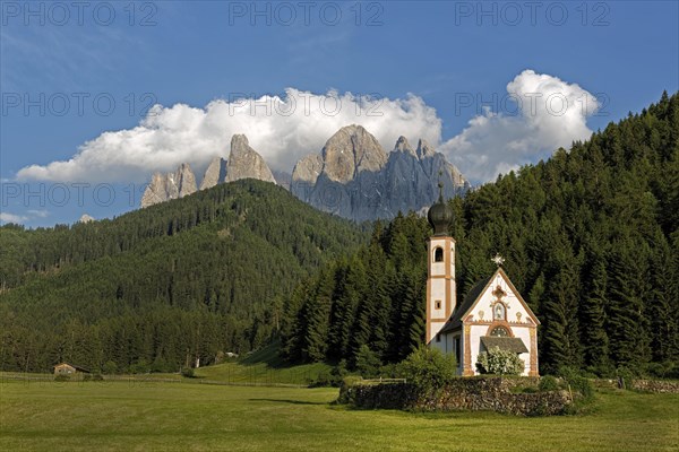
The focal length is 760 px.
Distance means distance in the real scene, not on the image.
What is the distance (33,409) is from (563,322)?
46540 mm

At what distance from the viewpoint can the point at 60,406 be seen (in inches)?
2009

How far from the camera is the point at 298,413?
4706 centimetres

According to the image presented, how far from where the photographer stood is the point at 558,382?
47.6 m

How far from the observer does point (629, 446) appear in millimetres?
29047

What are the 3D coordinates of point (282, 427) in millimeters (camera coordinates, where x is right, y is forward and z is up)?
(-2920, 39031, -10323)

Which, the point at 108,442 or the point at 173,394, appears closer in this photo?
the point at 108,442

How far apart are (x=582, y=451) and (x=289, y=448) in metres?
11.0

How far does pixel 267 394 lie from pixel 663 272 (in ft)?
130

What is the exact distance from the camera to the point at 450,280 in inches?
2771

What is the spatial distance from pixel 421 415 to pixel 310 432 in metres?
12.5

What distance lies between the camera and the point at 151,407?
50000 mm

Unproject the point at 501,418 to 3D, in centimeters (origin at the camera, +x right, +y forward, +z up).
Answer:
(945, 4447, -1123)

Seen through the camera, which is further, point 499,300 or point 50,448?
point 499,300

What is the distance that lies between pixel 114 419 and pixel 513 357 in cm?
3084

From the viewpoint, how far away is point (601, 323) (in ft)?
233

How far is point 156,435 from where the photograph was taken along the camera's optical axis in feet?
116

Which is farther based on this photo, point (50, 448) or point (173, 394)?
point (173, 394)

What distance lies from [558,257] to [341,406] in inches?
1330

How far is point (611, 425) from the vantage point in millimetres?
37688

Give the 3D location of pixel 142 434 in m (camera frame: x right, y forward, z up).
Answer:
(-9.33, 36.09, -9.87)

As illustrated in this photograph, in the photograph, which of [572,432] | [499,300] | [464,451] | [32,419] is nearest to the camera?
[464,451]

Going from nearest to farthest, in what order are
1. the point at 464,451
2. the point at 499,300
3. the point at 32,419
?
the point at 464,451, the point at 32,419, the point at 499,300
